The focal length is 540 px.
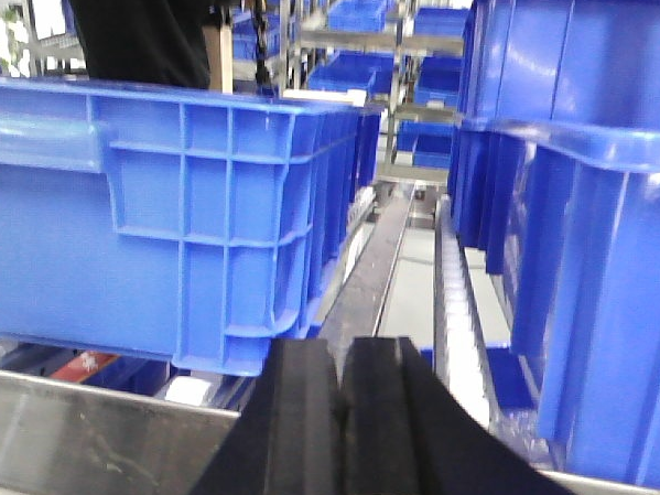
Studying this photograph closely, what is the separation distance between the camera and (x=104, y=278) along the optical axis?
331 mm

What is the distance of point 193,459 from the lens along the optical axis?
0.268m

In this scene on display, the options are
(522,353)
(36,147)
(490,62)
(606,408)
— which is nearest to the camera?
(606,408)

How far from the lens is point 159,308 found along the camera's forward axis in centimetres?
33.2

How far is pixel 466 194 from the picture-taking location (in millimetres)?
710

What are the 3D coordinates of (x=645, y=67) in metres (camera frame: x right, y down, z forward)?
(0.350, -0.200, 0.598)

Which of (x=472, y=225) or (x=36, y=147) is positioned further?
(x=472, y=225)

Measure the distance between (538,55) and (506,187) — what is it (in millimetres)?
169

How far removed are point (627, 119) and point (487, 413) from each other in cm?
45.8

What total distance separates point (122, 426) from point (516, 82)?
22.00 inches

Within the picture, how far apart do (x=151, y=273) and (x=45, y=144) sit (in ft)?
0.299

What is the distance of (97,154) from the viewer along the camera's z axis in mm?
296

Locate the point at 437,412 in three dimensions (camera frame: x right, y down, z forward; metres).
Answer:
(0.017, 0.026, 0.087)

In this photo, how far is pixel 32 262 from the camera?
1.101 ft

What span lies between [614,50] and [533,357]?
0.417 m

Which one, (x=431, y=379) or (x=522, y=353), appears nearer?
(x=431, y=379)

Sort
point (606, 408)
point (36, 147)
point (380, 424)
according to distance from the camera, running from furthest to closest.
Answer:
1. point (36, 147)
2. point (606, 408)
3. point (380, 424)

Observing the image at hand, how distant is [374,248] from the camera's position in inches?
23.01

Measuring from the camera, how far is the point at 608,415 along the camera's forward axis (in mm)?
248

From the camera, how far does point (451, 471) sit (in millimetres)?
72

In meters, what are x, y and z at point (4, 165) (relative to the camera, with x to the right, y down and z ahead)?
(-0.188, -0.047, 0.317)

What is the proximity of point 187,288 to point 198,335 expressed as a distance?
0.032m

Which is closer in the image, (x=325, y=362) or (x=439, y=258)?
(x=325, y=362)
